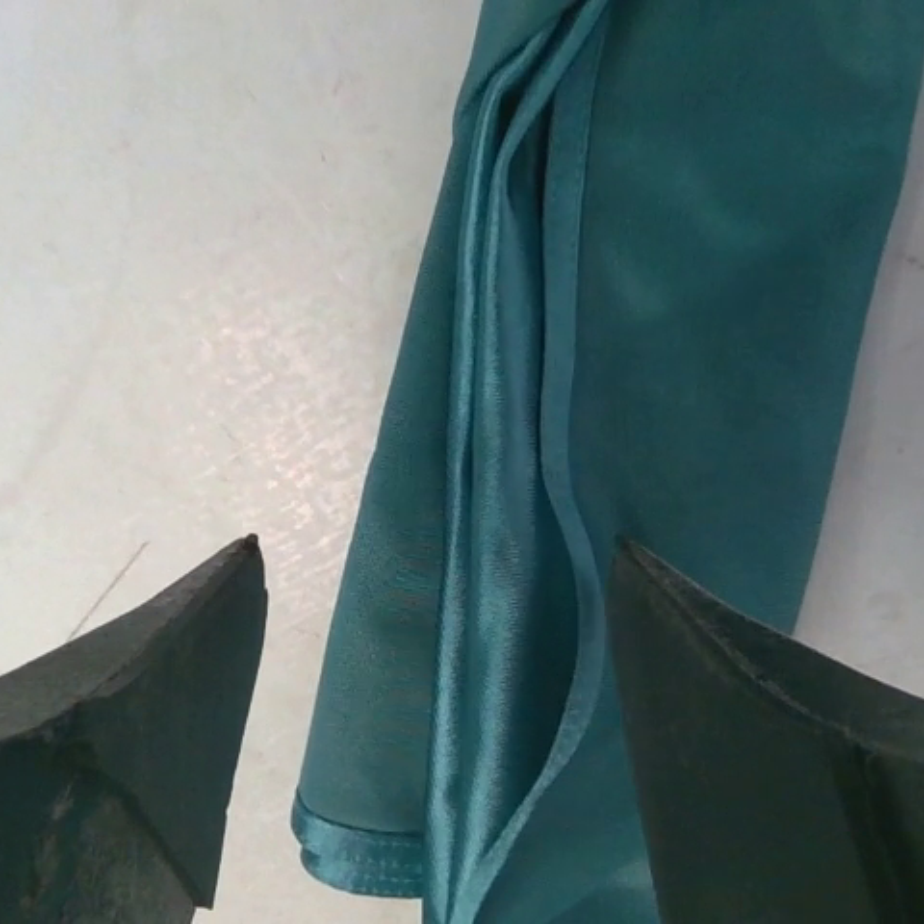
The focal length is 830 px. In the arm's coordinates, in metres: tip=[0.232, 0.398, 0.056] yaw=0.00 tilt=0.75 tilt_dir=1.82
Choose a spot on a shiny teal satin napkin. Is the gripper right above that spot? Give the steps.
Shiny teal satin napkin: pixel (618, 403)
Where the gripper would land: (466, 517)
Offset right in the image ≈ 0.031 m
Offset up in the image ≈ 0.025 m
Image right, in the arm's axes = (cos(yaw), sin(yaw)) = (cos(0.00), sin(0.00)) = (1.000, 0.000)
Image up, in the arm's axes = (-sin(yaw), cos(yaw)) = (0.000, 1.000)
Move = offset right × image right + offset up × image up = 0.031 × (1.000, 0.000) + 0.025 × (0.000, 1.000) = (0.031, 0.025) m
Target = tip + move = (0.232, 0.398) + (0.031, 0.025) = (0.263, 0.423) m
Distance to move = √(0.031² + 0.025²) = 0.040 m
Lined up (within 0.02 m)? 0.040 ≥ 0.02, so no
